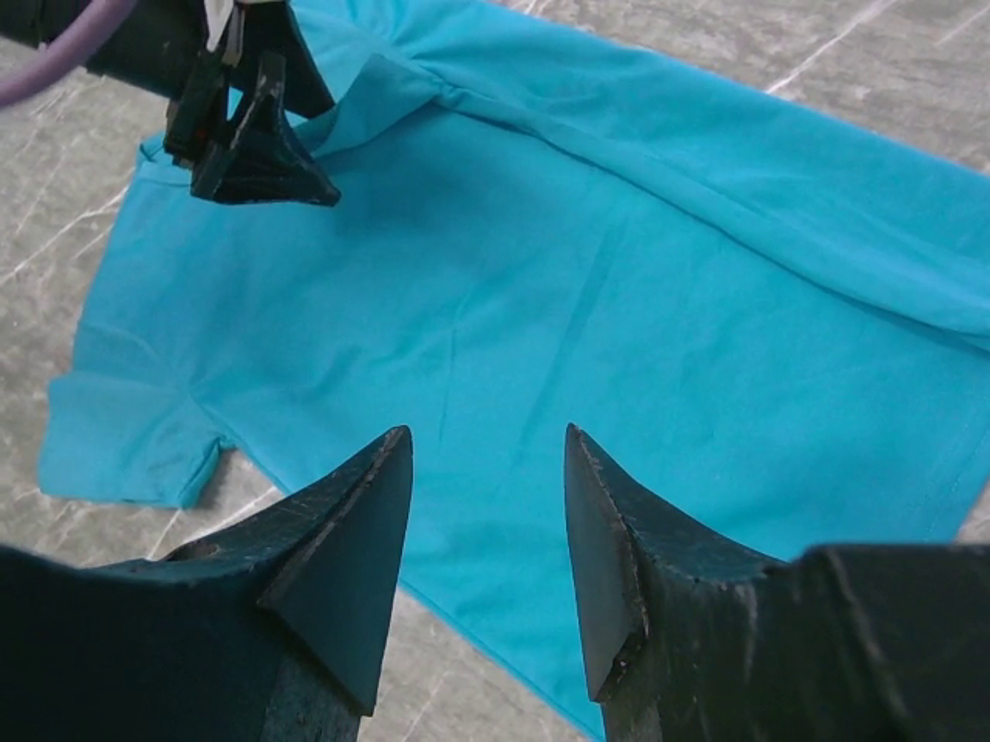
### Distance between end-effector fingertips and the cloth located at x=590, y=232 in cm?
25 cm

